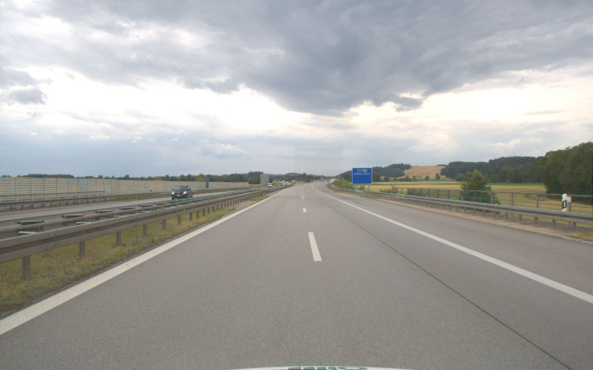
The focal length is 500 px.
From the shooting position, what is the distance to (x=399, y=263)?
9887 millimetres

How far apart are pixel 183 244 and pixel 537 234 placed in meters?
11.6

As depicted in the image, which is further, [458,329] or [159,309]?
[159,309]

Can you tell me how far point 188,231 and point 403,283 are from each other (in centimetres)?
956

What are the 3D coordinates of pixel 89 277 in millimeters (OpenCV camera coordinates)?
(-3443, 1485, 8112)

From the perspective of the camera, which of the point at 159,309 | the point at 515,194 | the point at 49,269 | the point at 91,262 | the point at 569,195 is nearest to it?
the point at 159,309

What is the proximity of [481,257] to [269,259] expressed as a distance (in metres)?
4.65

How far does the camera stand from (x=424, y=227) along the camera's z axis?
18.7m

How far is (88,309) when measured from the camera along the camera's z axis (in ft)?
19.7

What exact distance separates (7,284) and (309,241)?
7662 millimetres

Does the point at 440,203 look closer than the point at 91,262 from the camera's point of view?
No

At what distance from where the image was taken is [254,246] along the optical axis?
12.3m

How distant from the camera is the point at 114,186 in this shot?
53.5 metres

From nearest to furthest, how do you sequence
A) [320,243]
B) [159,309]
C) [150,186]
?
[159,309] → [320,243] → [150,186]

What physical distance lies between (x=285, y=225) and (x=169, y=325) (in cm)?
1355

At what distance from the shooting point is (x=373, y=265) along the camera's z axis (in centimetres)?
963

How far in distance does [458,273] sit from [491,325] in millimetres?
3443

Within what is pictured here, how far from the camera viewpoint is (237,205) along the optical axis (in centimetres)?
3309

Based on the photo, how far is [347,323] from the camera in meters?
5.61

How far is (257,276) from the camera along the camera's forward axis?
834 centimetres

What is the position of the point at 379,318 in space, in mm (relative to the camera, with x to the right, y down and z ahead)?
(904, 1509, 5785)

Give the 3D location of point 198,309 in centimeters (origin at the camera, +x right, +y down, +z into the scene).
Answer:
(-126, 149, 610)

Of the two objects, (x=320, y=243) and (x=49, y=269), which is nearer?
(x=49, y=269)
